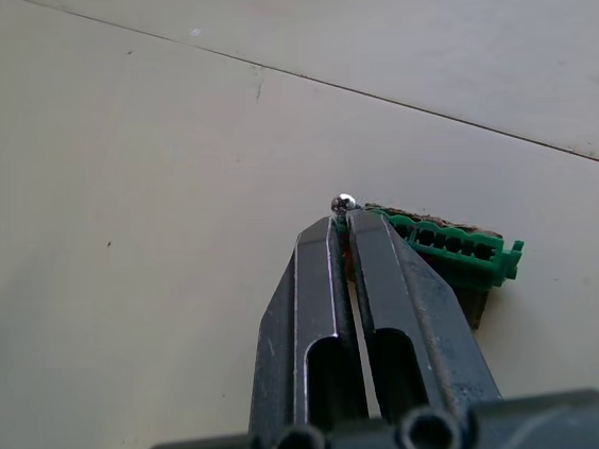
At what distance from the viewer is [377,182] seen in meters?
0.128

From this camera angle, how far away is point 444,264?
100 mm

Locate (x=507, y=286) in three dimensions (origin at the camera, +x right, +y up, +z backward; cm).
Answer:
(5.3, -1.6, -10.7)

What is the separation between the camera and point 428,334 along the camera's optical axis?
0.061 meters

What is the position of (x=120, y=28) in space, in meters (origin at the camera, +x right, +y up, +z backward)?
(-0.091, 0.099, -0.206)

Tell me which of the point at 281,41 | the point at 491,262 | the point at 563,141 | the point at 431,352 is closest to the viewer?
the point at 431,352

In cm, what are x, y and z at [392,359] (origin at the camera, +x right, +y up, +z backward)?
(1.4, -2.0, -6.3)

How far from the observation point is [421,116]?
135 mm

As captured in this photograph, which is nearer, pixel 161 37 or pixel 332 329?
pixel 332 329

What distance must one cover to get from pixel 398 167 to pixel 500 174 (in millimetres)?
29

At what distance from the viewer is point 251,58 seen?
6.70 inches

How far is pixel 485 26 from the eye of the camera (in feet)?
0.482

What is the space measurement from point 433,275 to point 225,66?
0.137 meters

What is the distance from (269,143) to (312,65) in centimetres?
3.8

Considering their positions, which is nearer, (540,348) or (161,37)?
(540,348)

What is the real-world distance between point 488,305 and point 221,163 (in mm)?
98

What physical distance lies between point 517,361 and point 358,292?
5.4cm

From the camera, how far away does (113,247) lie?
0.485 ft

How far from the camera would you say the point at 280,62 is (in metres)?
0.164

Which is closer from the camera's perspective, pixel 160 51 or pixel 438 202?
pixel 438 202

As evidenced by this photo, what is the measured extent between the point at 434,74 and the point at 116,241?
12.6 cm

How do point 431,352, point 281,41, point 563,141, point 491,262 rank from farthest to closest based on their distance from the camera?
1. point 281,41
2. point 563,141
3. point 491,262
4. point 431,352

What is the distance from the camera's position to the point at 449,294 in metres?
0.068
